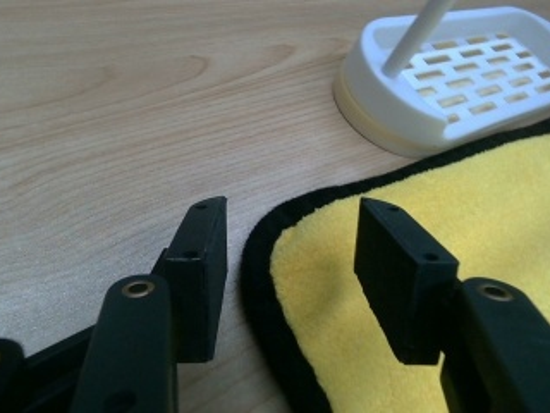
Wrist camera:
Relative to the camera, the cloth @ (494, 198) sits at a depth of 17 cm.
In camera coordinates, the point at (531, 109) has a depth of 20 cm.
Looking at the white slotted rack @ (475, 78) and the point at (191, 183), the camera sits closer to the point at (191, 183).
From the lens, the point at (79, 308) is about 10 cm away.
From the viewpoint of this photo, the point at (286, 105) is 17 cm away.
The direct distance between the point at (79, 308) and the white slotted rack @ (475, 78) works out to 22 cm.
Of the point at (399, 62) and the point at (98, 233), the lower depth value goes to the point at (98, 233).
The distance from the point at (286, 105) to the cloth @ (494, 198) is 10 cm.
